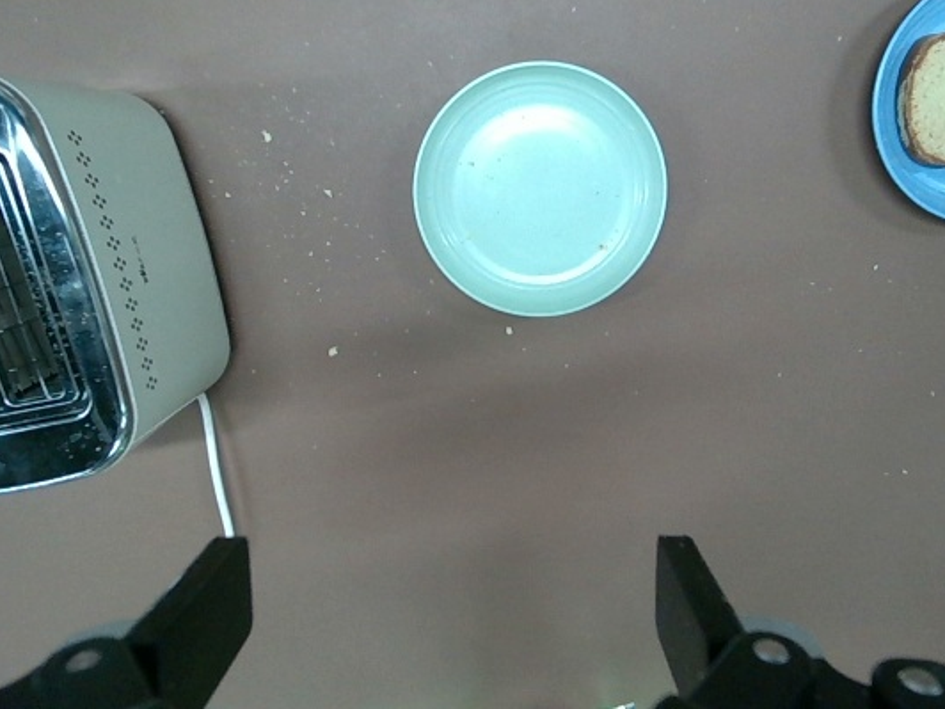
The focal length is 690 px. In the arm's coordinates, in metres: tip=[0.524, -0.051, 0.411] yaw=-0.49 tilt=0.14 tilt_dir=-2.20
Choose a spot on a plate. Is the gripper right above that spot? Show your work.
Plate: at (539, 167)
Spot straight below the gripper: (496, 251)
Gap right in the image ≈ 0.036 m
Gap up in the image ≈ 0.067 m
Image right, in the arm's axes = (cos(yaw), sin(yaw)) = (cos(-0.49), sin(-0.49)) = (0.882, -0.471)
Image up, in the arm's axes = (-sin(yaw), cos(yaw)) = (0.471, 0.882)
Move = gap right × image right + gap up × image up = 0.036 × (0.882, -0.471) + 0.067 × (0.471, 0.882) = (0.063, 0.042) m
Goal = tip + move = (0.524, -0.051) + (0.063, 0.042) = (0.587, -0.009) m
Distance to move = √(0.063² + 0.042²) = 0.076 m
Lined up (within 0.02 m)? 0.076 ≥ 0.02, so no
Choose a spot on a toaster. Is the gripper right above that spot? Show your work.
Toaster: at (77, 331)
Spot straight below the gripper: (496, 251)
Gap right in the image ≈ -0.241 m
Gap up in the image ≈ -0.011 m
Image right, in the arm's axes = (cos(yaw), sin(yaw)) = (cos(-0.49), sin(-0.49)) = (0.882, -0.471)
Image up, in the arm's axes = (-sin(yaw), cos(yaw)) = (0.471, 0.882)
Move = gap right × image right + gap up × image up = -0.241 × (0.882, -0.471) + (-0.011) × (0.471, 0.882) = (-0.218, 0.104) m
Goal = tip + move = (0.524, -0.051) + (-0.218, 0.104) = (0.306, 0.053) m
Distance to move = √((-0.218)² + 0.104²) = 0.242 m
Lined up (within 0.02 m)? 0.242 ≥ 0.02, so no
